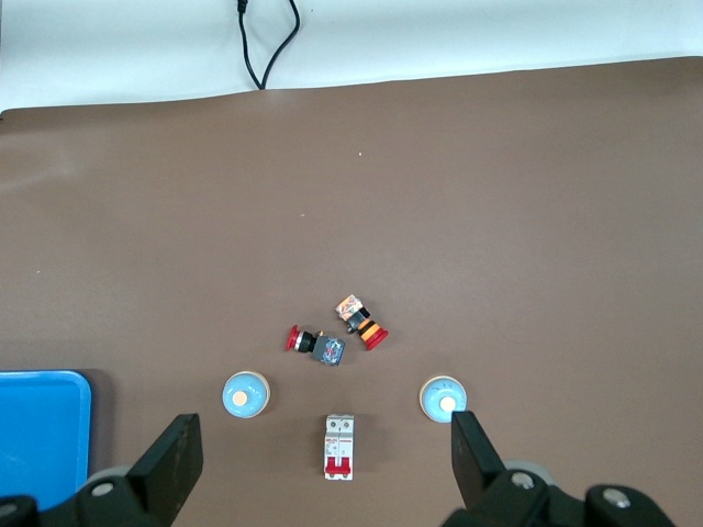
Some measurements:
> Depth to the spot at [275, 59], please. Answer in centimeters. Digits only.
66.1
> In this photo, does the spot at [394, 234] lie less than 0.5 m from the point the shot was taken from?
No.
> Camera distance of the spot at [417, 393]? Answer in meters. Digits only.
0.603
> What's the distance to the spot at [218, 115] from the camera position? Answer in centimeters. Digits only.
66.1
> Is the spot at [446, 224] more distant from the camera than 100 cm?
No.
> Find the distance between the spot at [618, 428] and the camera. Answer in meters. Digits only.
0.592
